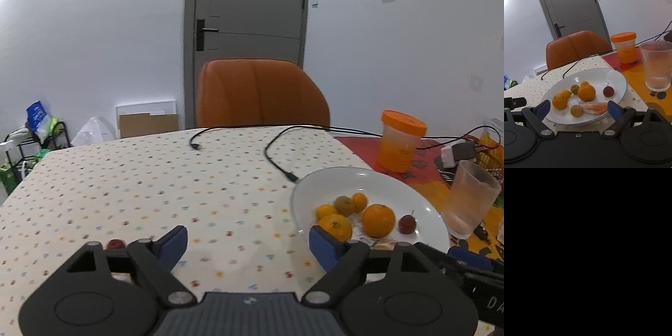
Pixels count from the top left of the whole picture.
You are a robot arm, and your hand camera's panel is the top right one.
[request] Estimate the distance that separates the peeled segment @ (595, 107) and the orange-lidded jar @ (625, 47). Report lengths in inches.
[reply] 10.2
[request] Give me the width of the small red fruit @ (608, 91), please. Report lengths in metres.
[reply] 0.025
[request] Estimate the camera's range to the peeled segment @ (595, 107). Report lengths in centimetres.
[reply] 18.7
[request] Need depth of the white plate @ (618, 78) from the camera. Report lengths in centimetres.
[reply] 23.9
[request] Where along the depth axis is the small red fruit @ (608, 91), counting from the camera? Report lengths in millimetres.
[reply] 227
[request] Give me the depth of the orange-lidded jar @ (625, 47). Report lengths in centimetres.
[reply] 34.4
